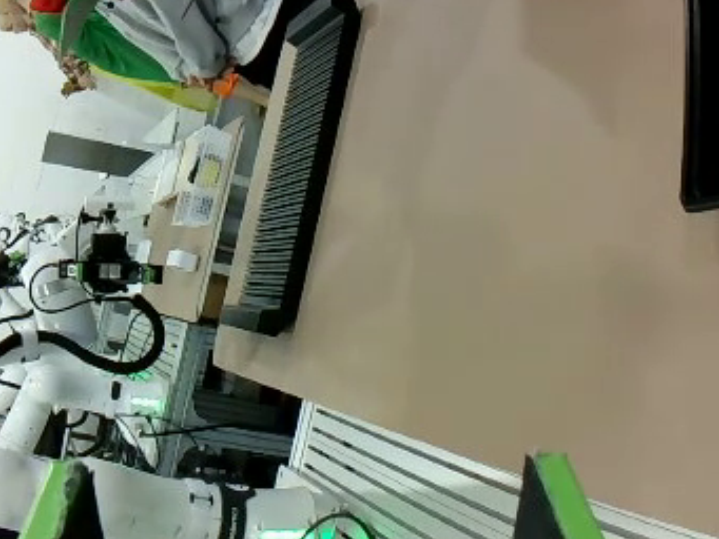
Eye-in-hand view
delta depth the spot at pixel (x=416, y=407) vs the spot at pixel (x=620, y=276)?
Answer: 18.4 centimeters
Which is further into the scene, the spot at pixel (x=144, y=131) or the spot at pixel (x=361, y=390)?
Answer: the spot at pixel (x=144, y=131)
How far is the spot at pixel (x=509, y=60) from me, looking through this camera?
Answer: 66.0 centimeters
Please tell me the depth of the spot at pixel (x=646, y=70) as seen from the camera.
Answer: 49.8 centimeters
